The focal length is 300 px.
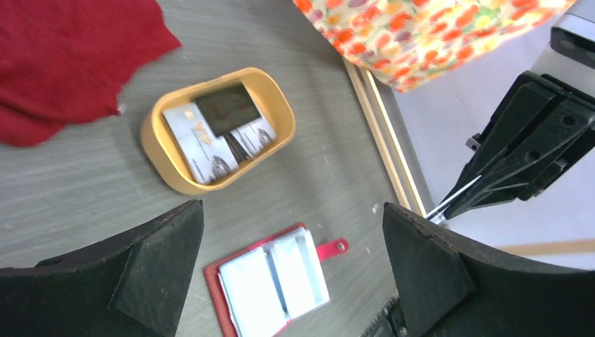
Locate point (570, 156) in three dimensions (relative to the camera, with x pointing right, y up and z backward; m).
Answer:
(0.224, 0.012, -0.246)

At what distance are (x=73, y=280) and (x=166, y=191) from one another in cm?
25.5

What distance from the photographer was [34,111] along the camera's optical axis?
0.22 meters

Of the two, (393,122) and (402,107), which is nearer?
(393,122)

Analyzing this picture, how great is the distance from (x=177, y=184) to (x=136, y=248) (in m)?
0.22

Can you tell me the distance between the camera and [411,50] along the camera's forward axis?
560 millimetres

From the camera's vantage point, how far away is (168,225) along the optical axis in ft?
0.36

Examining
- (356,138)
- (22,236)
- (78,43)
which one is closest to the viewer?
(22,236)

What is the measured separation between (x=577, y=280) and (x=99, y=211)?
0.30 m

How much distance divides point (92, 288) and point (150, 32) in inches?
13.21

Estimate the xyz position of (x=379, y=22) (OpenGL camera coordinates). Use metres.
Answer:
(0.131, 0.236, -0.480)

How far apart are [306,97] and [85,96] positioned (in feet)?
1.08

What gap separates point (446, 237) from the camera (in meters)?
0.10

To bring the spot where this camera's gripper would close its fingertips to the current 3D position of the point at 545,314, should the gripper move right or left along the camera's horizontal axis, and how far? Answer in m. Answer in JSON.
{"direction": "right", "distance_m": 0.048}

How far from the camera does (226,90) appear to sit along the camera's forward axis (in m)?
0.37

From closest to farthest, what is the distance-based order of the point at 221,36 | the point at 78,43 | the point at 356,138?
the point at 78,43
the point at 221,36
the point at 356,138

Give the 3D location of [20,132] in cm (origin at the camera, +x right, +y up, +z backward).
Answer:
(-20.1, 2.8, -21.8)

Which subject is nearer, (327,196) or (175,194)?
(175,194)

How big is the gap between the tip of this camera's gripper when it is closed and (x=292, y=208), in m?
0.27

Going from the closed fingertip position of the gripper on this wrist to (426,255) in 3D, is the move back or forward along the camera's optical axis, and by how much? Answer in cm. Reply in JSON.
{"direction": "back", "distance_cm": 5.1}

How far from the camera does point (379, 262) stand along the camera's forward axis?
535 millimetres

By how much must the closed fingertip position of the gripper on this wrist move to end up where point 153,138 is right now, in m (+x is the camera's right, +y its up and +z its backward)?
(-0.128, 0.047, -0.124)

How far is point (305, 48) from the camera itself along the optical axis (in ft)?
1.81

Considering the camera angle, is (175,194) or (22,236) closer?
(22,236)

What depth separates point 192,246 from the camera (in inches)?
5.26

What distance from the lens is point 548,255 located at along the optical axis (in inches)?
19.52

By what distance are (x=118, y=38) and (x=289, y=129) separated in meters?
0.21
